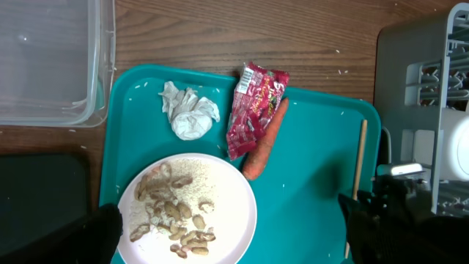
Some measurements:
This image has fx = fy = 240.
Pick the one farther from the gripper's fingertips: the white bowl located at (149, 250) or the white tissue? Return JSON.
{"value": "white bowl"}
Can you tell me which way the gripper should slide sideways to avoid the red crinkled snack wrapper? Return JSON.
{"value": "left"}
Relative to the photo, should the white bowl located at (149, 250) be pushed down or up so it arrives at the red crinkled snack wrapper? Return JSON.
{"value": "up"}
Determine whether a 53 cm forward translation of the gripper moves the fingertips beyond the point level with the red crinkled snack wrapper. Return JSON.
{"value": true}
